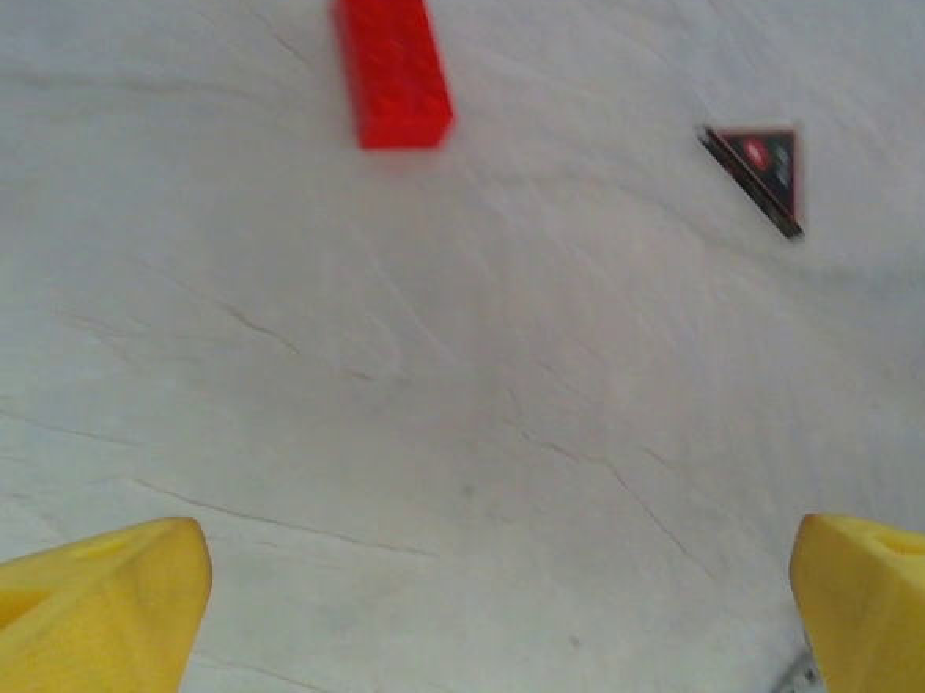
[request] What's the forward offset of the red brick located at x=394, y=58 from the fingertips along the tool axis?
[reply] 16.5 centimetres in the pointing direction.
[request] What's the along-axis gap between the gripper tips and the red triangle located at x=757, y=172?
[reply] Estimated 22.7 centimetres.
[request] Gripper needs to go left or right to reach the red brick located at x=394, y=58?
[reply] Pretty sure it's left.
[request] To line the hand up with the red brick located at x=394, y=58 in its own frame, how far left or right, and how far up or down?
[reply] Move the gripper 3.5 centimetres left and 6.0 centimetres up.
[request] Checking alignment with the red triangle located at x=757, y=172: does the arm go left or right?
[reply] right
